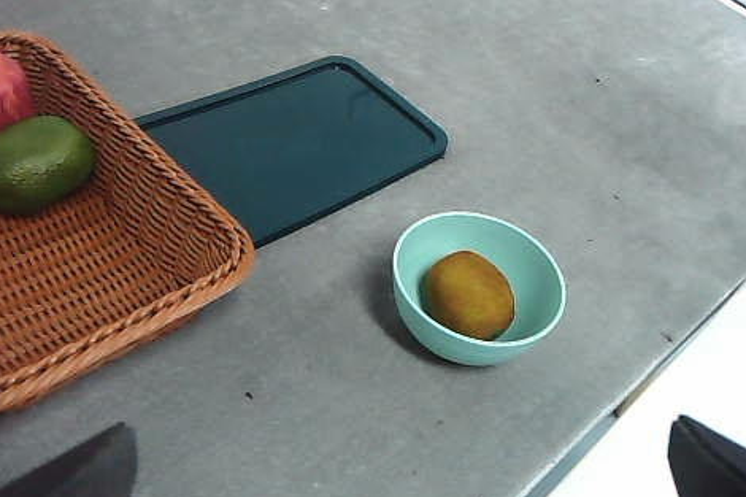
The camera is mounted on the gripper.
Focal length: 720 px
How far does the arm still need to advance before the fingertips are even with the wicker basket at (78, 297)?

Looks like 314mm.

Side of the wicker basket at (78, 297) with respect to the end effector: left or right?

It's left for the wicker basket at (78, 297).

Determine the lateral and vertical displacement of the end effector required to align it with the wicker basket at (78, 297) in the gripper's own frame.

Shift 207mm to the left and 107mm down.

